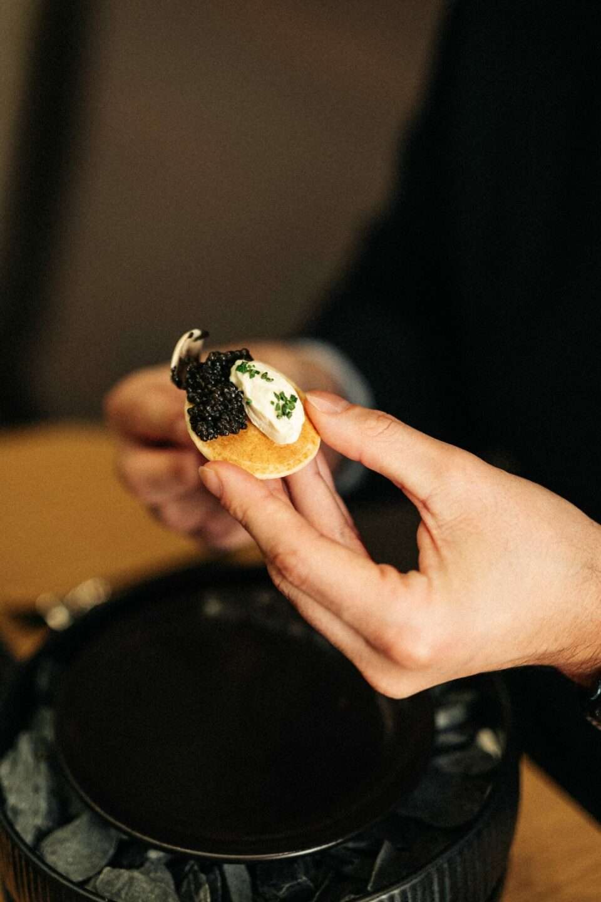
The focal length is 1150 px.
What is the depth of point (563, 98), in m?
0.60
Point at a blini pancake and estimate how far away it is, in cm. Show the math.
Location: (260, 448)
Edge pixels: (194, 443), (316, 452)
Apparent span = √((316 - 194)² + (452 - 443)²) = 122 px
True span ≈ 4.6 cm
Depth = focal length × true span / apparent span = 1150 × 4.6 / 122 = 43.4 cm
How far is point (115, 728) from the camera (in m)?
0.43
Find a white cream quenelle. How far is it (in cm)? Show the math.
Location: (270, 401)
Edge pixels: (241, 360), (295, 440)
Apparent span = √((295 - 241)² + (440 - 360)²) = 97 px
True span ≈ 3.6 cm
Depth = focal length × true span / apparent span = 1150 × 3.6 / 97 = 42.7 cm
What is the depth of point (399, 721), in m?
0.43
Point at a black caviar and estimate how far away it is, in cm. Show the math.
Location: (215, 395)
Edge pixels: (215, 438), (216, 351)
Apparent span = √((216 - 215)² + (438 - 351)²) = 87 px
True span ≈ 3.2 cm
Depth = focal length × true span / apparent span = 1150 × 3.2 / 87 = 42.3 cm
